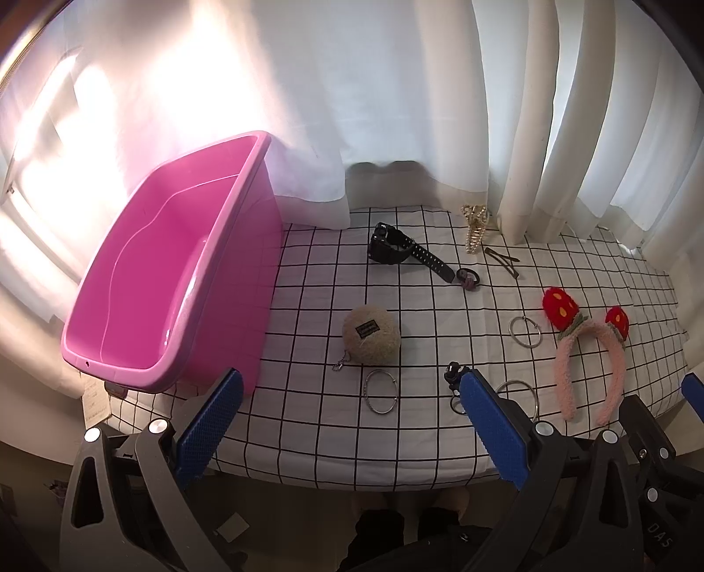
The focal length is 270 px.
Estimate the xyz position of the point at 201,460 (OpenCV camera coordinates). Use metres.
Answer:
(-0.050, 0.055, 0.067)

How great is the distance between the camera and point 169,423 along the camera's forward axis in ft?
0.212

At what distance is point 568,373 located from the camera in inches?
10.11

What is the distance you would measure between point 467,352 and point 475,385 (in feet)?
0.806

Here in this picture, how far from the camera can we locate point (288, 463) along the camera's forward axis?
0.272 m

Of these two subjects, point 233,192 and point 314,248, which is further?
point 314,248

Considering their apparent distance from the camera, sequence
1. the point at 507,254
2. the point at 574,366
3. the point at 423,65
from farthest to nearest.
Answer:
the point at 507,254
the point at 574,366
the point at 423,65

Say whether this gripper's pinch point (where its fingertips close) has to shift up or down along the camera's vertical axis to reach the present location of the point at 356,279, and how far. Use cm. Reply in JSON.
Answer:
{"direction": "up", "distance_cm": 5.6}

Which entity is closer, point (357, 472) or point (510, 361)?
point (357, 472)

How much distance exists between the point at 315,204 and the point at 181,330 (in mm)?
302

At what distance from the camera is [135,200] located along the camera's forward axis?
0.310 meters

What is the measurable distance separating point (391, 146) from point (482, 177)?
147mm

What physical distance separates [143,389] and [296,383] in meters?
0.201

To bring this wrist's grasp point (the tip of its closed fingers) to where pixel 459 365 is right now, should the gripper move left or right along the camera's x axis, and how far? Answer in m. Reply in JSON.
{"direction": "right", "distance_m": 0.122}

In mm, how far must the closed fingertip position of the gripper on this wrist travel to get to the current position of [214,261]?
146

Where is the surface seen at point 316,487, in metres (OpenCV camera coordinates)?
(-0.044, 0.235, 0.267)

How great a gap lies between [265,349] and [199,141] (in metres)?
0.360

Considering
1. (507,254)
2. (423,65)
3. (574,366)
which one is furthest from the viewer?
(507,254)

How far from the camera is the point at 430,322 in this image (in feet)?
1.132

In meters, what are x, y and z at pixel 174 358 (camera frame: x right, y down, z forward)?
(-0.123, 0.044, 0.153)

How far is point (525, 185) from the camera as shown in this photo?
295mm

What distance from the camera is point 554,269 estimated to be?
361mm

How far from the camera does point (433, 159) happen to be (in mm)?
361

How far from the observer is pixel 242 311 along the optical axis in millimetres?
285

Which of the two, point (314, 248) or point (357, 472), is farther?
point (314, 248)

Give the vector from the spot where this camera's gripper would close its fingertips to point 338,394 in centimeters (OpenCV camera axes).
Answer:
(-1.6, 8.7, 18.2)

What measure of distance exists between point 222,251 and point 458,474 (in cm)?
34.0
